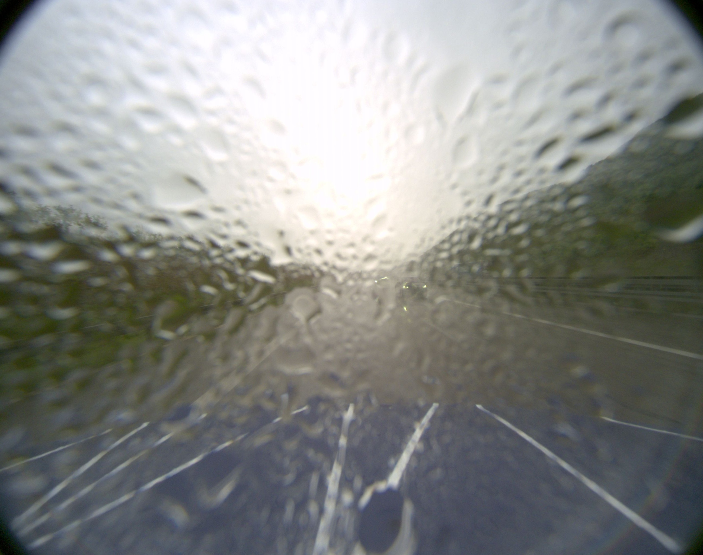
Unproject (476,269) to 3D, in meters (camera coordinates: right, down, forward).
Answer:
(23.58, -2.01, 47.11)

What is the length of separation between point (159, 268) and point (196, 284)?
220 centimetres

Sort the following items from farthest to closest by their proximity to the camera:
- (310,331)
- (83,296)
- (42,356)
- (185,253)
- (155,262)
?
(185,253), (155,262), (83,296), (310,331), (42,356)

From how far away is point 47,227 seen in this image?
12126 mm

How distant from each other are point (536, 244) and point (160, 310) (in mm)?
79448

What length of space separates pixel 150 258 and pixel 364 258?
19228mm

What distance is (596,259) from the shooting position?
36942mm

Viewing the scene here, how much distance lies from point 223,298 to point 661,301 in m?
21.2

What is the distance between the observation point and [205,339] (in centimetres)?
722

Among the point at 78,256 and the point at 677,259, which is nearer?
the point at 78,256

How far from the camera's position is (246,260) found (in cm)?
3090

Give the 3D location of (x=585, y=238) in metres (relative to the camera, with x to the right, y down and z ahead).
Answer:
(41.30, -7.42, 43.75)

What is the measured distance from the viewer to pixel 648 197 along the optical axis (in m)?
47.3

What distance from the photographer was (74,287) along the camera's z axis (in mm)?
9525

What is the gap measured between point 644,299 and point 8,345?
19.6 m

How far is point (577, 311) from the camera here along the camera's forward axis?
12026 millimetres

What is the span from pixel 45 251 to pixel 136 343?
7846 mm

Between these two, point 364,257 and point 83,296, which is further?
point 83,296

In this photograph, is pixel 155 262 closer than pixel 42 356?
No

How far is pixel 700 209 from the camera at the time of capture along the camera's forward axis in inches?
1083

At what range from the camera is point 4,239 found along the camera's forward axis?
9980 millimetres

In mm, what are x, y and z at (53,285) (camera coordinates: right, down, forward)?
(-10885, 176, 8960)

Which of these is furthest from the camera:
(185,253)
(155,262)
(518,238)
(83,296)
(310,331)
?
(518,238)
